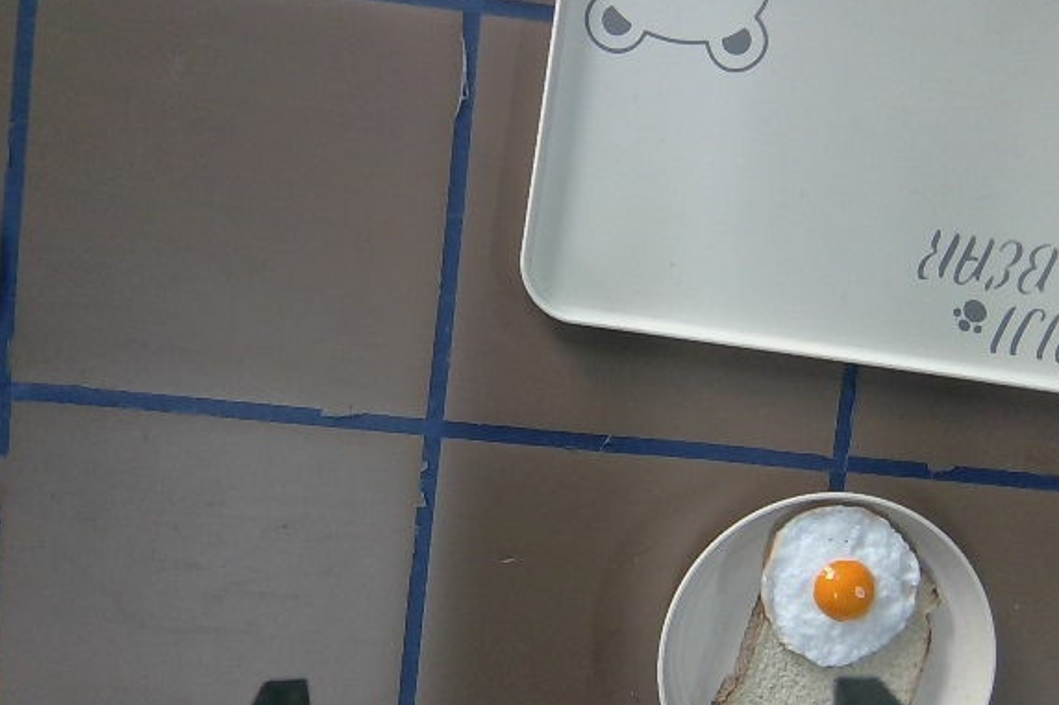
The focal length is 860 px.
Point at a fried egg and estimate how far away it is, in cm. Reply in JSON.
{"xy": [839, 580], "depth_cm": 47.8}
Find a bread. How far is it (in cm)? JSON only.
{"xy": [774, 704], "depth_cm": 49.6}
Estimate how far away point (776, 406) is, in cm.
50.3
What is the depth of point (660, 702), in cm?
48.2
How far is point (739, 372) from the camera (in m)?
0.501
